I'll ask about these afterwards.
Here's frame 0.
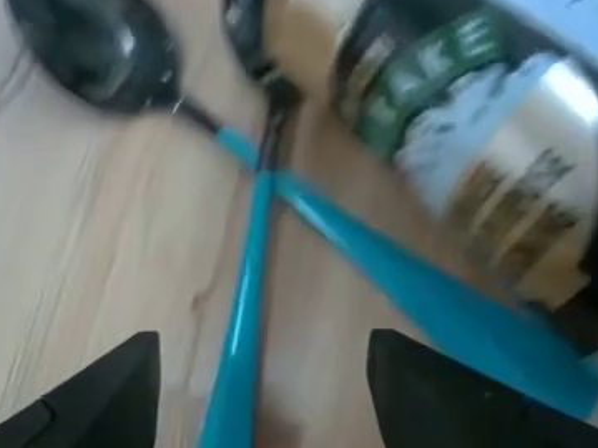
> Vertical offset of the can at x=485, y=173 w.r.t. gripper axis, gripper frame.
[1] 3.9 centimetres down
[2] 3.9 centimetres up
[2] 3.9 centimetres up
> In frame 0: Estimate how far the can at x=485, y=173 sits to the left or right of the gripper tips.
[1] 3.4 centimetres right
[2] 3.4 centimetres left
[1] 3.4 centimetres right
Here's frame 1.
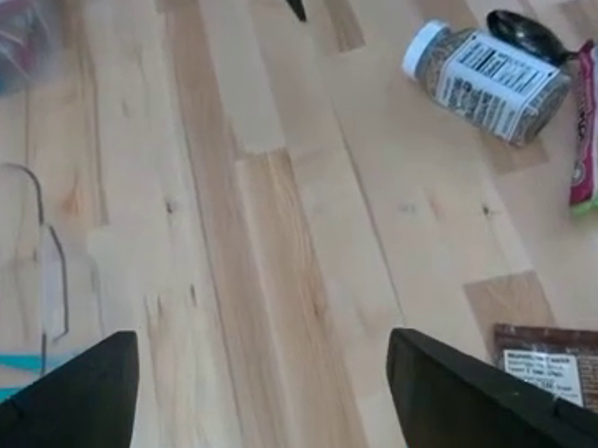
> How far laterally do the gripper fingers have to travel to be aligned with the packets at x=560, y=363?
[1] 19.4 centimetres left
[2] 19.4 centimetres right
[2] 19.4 centimetres right
